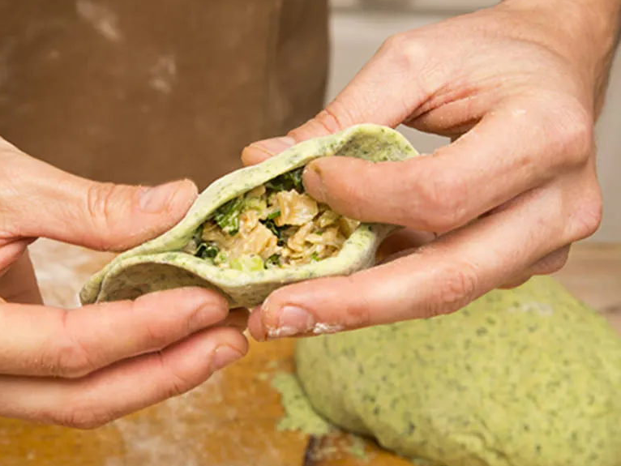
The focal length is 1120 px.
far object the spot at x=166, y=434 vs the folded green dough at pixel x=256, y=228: the spot at x=166, y=434
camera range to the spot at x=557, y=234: 380mm
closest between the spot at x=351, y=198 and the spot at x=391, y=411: the spot at x=351, y=198
